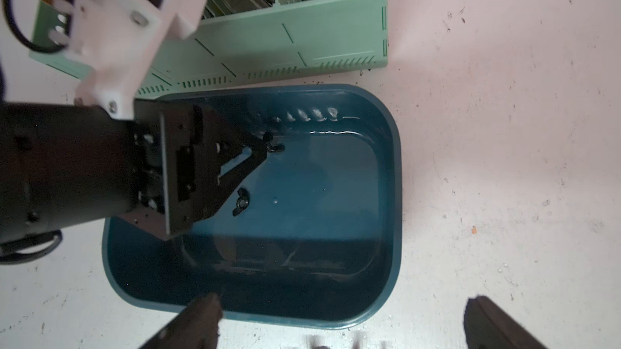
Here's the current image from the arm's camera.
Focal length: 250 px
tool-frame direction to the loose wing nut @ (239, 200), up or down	Down.
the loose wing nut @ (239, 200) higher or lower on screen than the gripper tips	Higher.
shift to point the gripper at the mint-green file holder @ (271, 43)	7.1 cm left / 7.8 cm up.
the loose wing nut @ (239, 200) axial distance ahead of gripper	15.4 cm.
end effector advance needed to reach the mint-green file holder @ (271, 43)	19.2 cm.
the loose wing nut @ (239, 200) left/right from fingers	11.2 cm left.
